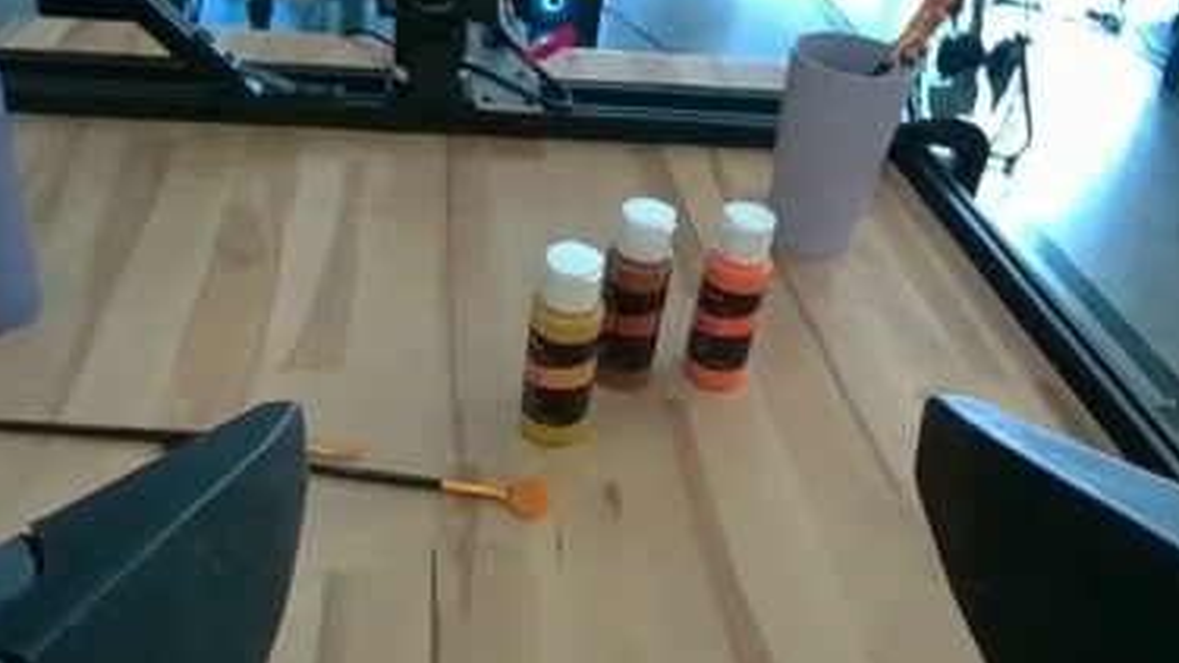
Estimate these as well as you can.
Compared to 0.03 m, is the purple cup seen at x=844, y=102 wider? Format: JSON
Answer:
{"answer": true}
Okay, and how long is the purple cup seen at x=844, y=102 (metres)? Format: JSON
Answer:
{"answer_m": 0.145}
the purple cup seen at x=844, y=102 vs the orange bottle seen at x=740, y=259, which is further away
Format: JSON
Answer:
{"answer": "purple cup"}
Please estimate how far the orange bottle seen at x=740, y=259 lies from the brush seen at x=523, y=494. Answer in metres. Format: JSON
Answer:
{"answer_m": 0.156}
